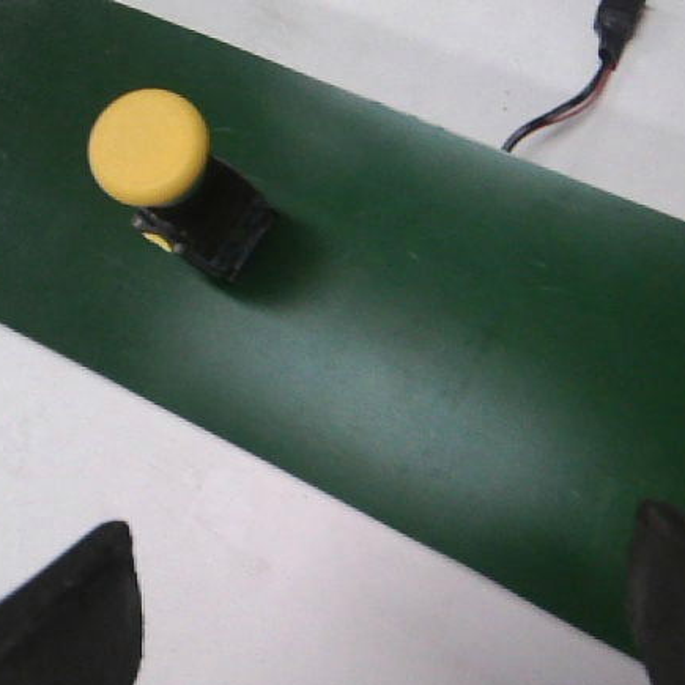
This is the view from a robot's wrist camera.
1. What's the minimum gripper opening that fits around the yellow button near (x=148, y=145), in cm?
Roughly 3.8 cm.
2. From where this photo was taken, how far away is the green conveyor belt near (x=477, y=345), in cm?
Looks like 28.8 cm.
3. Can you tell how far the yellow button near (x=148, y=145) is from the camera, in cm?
It's roughly 24.1 cm from the lens.
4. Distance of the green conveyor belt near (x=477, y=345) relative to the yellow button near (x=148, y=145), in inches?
Somewhere around 5.2 in.
